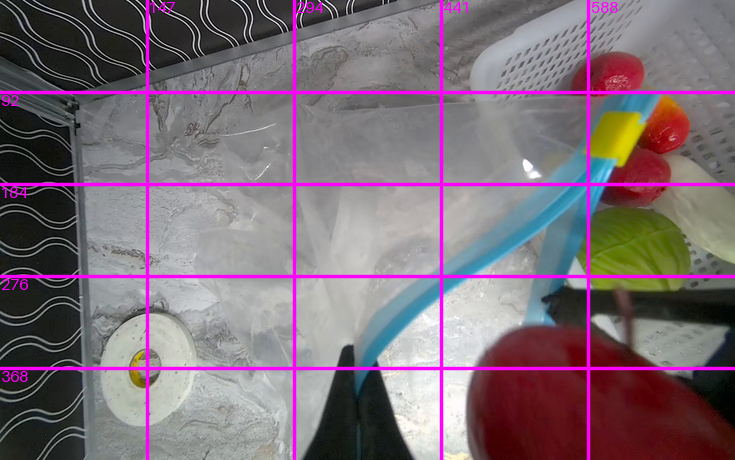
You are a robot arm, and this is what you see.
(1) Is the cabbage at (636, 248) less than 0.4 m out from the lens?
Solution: Yep.
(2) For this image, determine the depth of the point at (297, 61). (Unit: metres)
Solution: It's roughly 0.376 m from the lens.
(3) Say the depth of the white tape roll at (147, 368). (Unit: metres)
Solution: Somewhere near 0.325 m.
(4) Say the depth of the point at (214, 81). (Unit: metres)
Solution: It's 0.380 m away.
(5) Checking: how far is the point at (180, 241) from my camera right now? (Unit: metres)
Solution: Roughly 0.347 m from the viewpoint.
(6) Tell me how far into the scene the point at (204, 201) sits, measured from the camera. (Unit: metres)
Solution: It's roughly 0.354 m from the lens.
